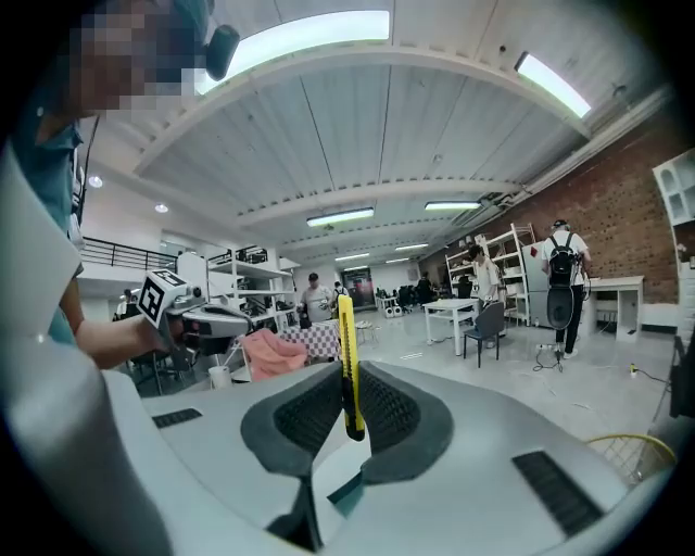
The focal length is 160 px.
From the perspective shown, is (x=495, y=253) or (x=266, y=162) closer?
(x=266, y=162)

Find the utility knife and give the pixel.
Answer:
(344, 349)

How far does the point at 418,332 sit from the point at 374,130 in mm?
4240

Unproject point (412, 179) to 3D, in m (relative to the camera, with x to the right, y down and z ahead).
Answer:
(1.082, -1.807, 2.652)

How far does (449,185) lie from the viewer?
2640 millimetres

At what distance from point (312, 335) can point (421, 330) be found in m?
3.01

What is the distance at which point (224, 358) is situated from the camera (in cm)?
213.4

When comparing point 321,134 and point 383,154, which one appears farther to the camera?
point 383,154

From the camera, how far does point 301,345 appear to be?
233.8 centimetres

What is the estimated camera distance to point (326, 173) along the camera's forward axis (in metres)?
2.28

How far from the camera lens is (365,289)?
605.6 cm

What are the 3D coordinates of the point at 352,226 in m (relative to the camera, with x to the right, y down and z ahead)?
(-0.020, -1.427, 4.405)

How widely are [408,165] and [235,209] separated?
3.22 meters

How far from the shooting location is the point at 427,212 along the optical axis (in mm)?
4036

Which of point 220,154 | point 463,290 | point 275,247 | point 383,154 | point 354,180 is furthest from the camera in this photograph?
point 275,247

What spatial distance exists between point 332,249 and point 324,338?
3658 mm

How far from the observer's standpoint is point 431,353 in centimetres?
261.0

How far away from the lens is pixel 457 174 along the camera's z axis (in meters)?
2.48
